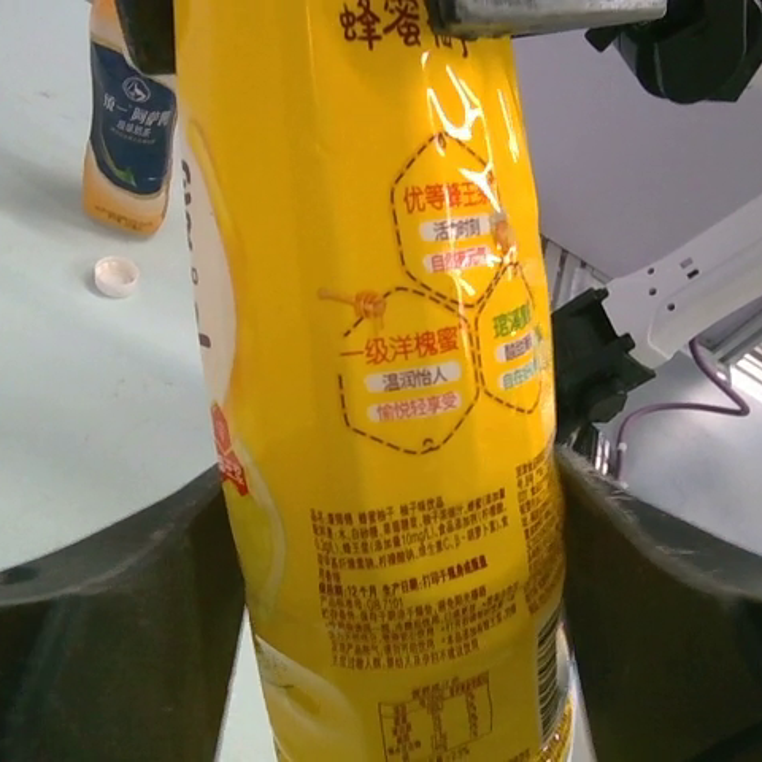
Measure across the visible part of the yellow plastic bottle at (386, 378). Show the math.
Physical size ≈ 5.7 cm
Opposite edges: (210, 396), (550, 363)
Size in pixels = √((550 − 210)² + (396 − 363)²) = 342 px
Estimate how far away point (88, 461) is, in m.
0.399
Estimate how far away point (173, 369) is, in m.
0.463
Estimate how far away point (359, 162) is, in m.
0.084
